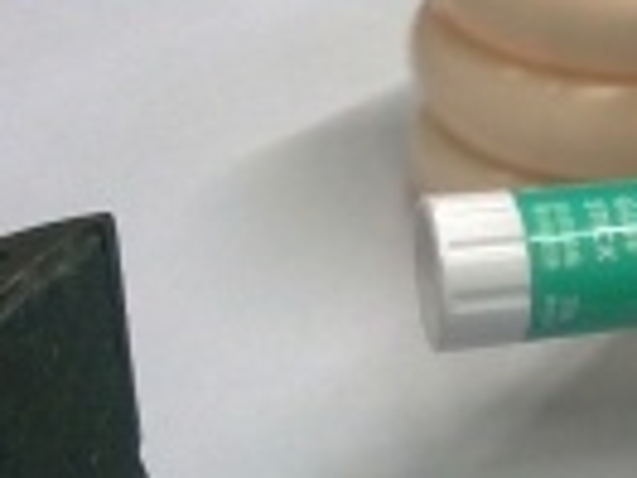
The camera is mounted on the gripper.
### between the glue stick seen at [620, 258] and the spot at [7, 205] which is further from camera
spot at [7, 205]

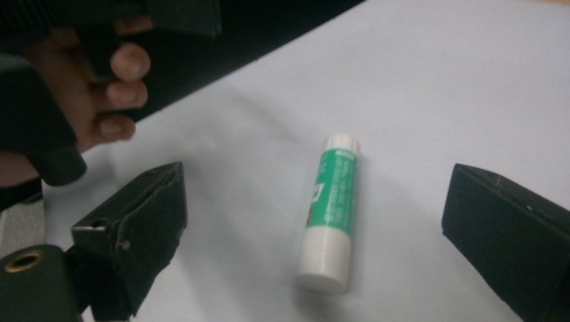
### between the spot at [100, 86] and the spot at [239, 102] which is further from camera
spot at [239, 102]

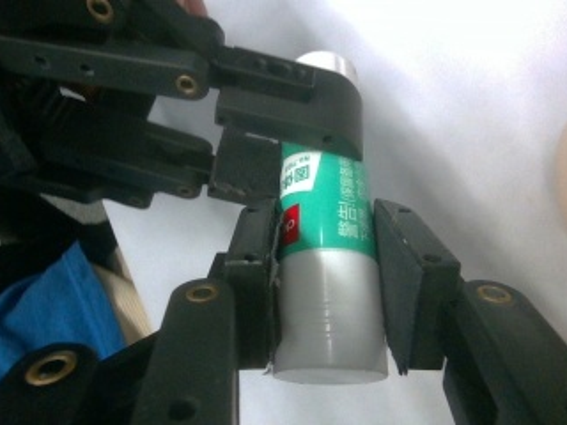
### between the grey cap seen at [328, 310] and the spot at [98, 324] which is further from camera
spot at [98, 324]

